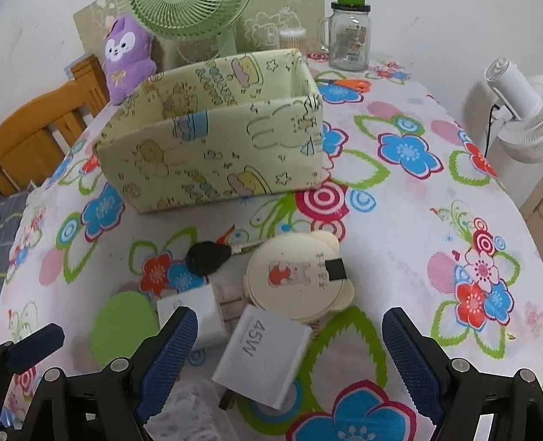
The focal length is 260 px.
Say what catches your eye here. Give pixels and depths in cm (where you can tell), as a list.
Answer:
- black car key (205, 257): 21.5 cm
- white floor fan (530, 114)
- cream round case (298, 278): 18.8 cm
- glass jar (348, 39)
- open fabric storage box (214, 147): 19.7 cm

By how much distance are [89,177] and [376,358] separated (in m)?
0.432

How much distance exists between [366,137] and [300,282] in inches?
8.09

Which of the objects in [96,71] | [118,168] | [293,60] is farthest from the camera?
[96,71]

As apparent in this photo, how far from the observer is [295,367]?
138 mm

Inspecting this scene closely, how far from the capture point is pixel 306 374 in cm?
15.3

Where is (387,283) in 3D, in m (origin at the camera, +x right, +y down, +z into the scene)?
(0.089, 0.048, 0.184)

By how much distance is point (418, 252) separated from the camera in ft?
0.639

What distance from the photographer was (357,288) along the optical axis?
18.6cm

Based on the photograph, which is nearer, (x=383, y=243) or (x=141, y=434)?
(x=141, y=434)

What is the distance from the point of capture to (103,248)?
24.4 cm

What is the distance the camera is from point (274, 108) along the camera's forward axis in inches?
6.89

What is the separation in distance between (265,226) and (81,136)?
0.504 m

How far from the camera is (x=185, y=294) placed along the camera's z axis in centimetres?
17.4

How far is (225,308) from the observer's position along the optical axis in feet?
0.624

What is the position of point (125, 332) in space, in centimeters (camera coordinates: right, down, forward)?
(-12.3, 8.9, 17.8)

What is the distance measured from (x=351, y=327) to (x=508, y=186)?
1272mm

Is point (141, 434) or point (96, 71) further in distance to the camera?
point (96, 71)
